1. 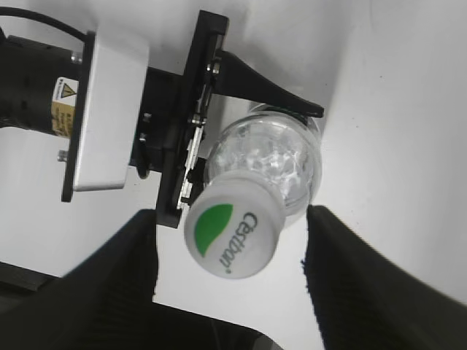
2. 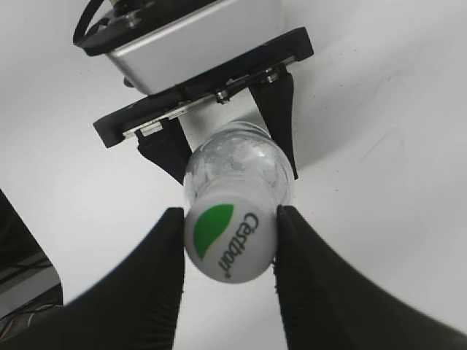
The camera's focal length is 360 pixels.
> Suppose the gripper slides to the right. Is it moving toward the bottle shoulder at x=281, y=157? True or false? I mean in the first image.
True
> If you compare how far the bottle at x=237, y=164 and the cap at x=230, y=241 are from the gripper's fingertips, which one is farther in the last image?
bottle
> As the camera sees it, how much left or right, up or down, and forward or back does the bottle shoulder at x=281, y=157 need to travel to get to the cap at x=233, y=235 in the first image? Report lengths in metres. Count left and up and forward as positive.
(0.020, -0.024, -0.046)
